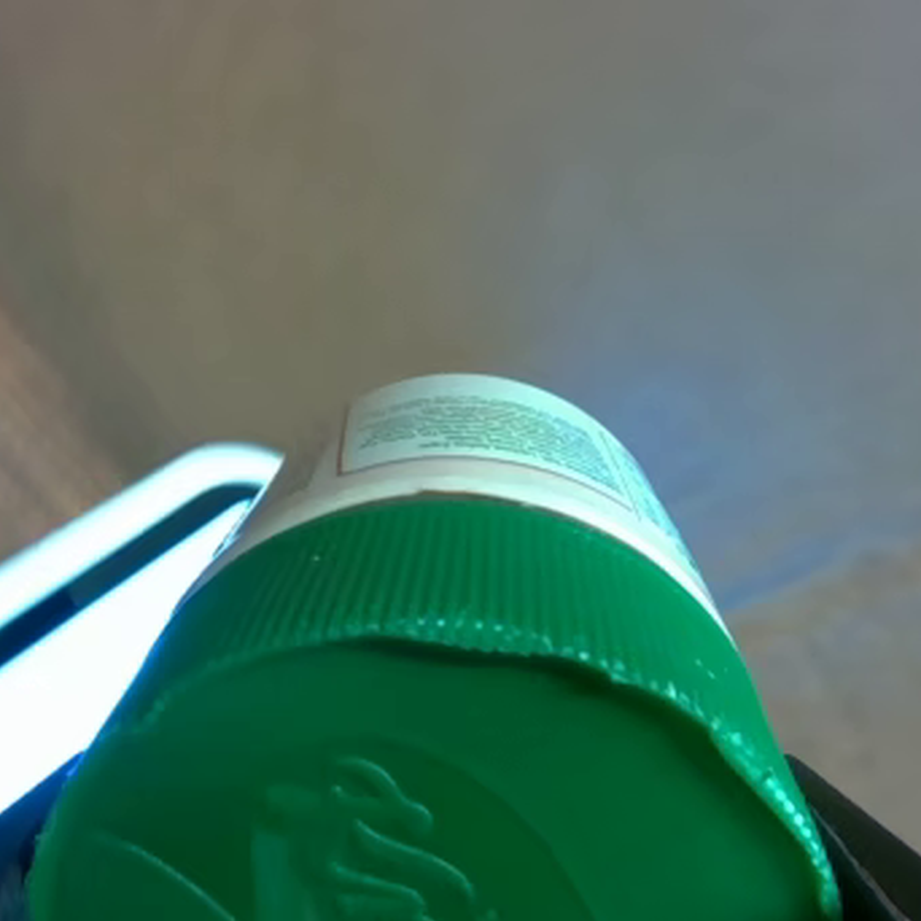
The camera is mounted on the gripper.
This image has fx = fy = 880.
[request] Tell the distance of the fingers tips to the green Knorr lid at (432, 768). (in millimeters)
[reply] 39mm
